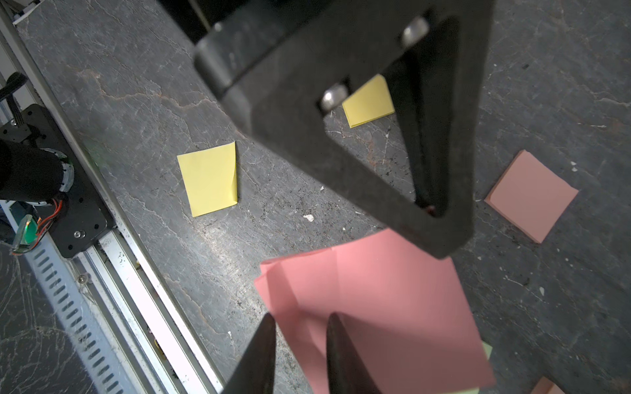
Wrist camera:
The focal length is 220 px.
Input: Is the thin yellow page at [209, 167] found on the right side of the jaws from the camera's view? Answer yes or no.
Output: no
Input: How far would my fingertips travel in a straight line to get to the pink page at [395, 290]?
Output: Distance is 1.6 in.
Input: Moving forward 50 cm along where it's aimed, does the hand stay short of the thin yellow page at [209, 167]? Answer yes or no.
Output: no
